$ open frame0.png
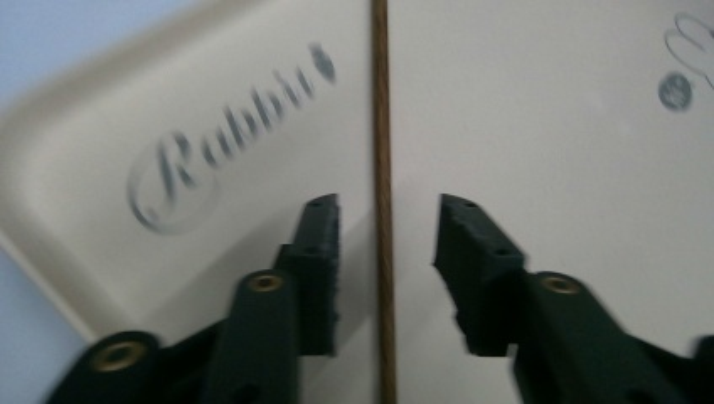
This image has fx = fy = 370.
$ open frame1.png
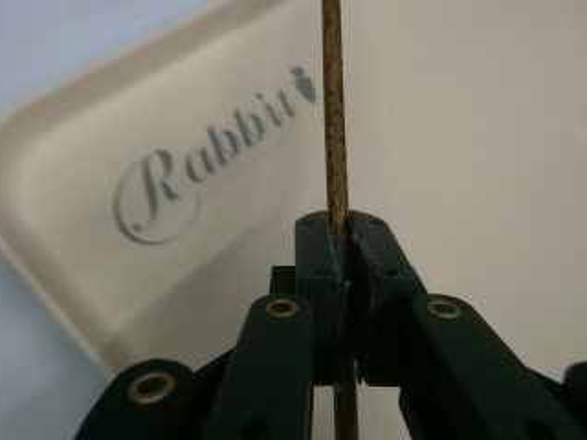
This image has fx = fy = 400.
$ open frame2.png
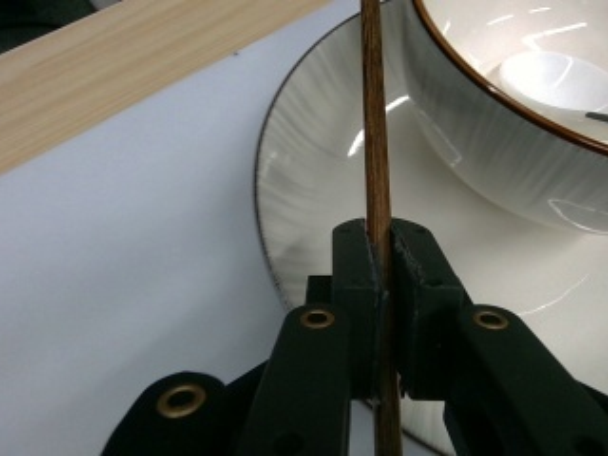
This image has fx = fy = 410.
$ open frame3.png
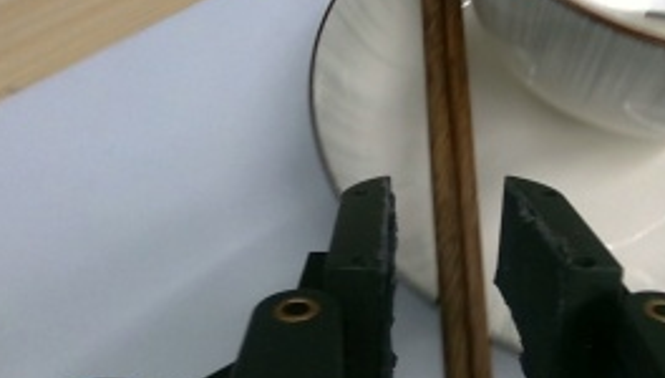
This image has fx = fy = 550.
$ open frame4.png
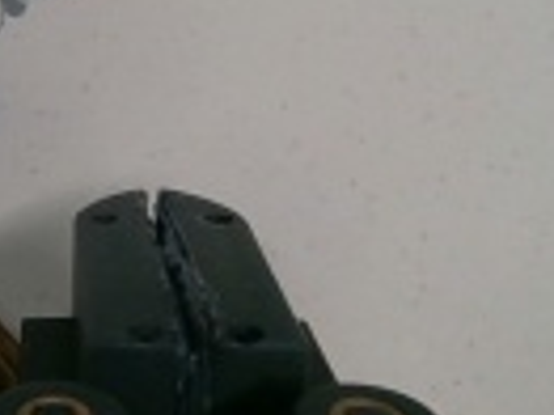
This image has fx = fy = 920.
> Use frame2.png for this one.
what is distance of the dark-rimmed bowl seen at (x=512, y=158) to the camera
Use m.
0.089
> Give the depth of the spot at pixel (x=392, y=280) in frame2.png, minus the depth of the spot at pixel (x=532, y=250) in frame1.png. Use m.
-0.074
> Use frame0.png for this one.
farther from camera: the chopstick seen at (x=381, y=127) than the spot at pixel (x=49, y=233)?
Yes.
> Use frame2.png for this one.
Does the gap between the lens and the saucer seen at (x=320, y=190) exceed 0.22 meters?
No.
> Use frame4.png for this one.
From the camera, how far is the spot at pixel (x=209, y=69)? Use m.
0.133
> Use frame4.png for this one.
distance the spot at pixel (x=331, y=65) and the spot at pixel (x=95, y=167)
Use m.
0.040
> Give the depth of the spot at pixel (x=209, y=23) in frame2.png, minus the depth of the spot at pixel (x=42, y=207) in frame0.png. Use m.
0.106
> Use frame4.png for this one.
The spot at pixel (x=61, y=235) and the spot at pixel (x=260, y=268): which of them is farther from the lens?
spot at pixel (x=61, y=235)
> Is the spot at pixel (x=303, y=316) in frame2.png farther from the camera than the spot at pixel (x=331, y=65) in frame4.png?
No.
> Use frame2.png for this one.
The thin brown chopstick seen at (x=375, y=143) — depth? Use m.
0.103
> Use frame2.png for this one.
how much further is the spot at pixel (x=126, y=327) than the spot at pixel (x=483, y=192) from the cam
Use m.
0.028
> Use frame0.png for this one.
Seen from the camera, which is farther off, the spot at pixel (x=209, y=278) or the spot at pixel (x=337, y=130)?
spot at pixel (x=337, y=130)
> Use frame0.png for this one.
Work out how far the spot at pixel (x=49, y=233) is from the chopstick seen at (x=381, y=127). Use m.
0.125
